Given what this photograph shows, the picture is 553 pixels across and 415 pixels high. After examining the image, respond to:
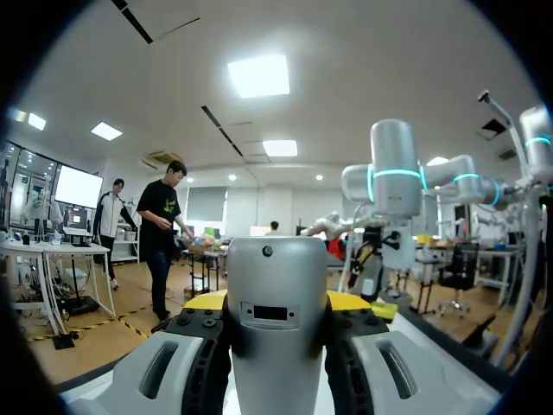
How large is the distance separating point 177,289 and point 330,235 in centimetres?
251.2

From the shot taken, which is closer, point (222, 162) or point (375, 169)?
point (375, 169)

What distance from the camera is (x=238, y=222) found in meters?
4.955

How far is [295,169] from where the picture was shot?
4.271m

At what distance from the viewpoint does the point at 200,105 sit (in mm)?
1974

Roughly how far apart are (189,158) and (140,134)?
145.2 centimetres

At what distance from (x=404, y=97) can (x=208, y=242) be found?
123.77 inches

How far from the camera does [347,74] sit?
1.462 m

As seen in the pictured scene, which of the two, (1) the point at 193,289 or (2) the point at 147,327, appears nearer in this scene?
(2) the point at 147,327

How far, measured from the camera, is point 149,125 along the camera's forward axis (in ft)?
7.165

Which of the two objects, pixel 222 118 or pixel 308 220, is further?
pixel 308 220

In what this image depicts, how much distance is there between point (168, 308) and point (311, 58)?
3.220 m

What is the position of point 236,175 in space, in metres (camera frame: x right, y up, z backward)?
(-1.172, 1.004, -4.651)

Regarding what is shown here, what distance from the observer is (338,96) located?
6.071 feet

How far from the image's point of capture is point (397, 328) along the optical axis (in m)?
0.341

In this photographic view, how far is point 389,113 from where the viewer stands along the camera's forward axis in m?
1.968

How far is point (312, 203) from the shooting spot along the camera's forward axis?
4.952 meters

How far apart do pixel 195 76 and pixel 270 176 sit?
3.392m

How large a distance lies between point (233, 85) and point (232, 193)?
3.621m

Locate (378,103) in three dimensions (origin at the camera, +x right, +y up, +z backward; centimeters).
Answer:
(128.1, 145.1, -182.4)

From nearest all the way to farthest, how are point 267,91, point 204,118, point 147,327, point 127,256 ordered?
point 147,327, point 267,91, point 204,118, point 127,256

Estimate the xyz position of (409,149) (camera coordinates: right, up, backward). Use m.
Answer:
(0.239, 0.121, -0.263)

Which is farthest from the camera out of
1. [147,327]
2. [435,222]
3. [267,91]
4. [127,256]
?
[435,222]
